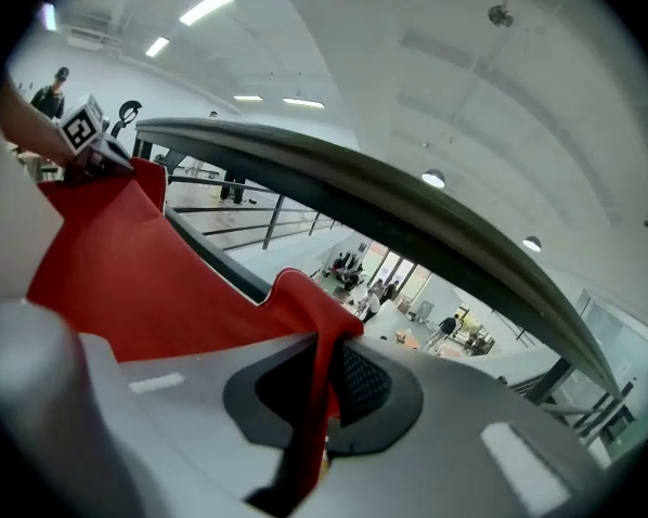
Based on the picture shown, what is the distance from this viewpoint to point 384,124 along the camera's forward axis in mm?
3172

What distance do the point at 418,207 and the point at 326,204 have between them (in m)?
0.10

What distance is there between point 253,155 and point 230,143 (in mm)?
51

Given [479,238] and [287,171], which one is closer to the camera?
[479,238]

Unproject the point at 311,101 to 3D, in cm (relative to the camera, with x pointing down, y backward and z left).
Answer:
(-373.5, -295.0, 32.9)

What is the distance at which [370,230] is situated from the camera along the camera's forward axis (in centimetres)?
16.7

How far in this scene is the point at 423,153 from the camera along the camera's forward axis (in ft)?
12.33

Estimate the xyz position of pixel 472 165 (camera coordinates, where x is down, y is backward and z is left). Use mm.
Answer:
(-2337, -2863, -3749)

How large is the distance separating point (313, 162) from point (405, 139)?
5.23 metres

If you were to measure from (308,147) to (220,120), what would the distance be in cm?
19.2

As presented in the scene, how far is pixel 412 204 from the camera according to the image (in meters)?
0.14

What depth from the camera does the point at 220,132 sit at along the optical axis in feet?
0.62

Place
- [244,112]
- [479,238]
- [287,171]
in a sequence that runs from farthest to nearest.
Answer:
[244,112] → [287,171] → [479,238]

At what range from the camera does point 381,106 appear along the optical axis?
239.6 centimetres

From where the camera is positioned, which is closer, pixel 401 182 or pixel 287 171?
pixel 401 182

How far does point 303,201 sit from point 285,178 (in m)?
0.04

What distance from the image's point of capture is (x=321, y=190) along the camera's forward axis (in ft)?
0.56

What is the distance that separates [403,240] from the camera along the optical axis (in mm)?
157

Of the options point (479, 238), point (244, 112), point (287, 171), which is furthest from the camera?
point (244, 112)

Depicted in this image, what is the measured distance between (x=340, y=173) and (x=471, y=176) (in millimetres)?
5553

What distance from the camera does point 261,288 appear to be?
0.882 feet

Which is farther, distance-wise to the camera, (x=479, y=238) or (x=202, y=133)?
(x=202, y=133)

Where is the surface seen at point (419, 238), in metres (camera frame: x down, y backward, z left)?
(-0.020, -0.149, -0.096)
